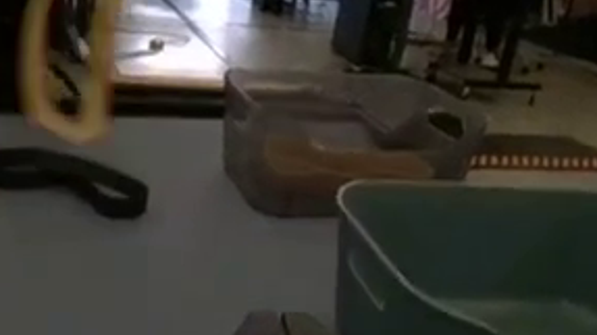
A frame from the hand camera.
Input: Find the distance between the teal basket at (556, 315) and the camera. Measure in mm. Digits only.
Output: 438
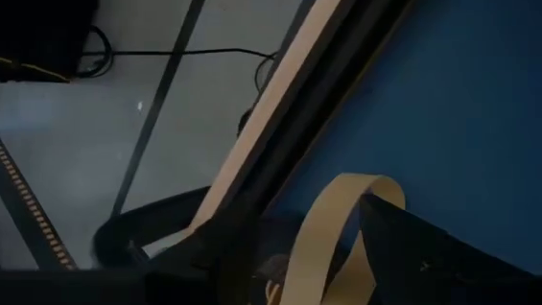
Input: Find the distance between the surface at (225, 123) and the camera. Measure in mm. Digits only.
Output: 1350
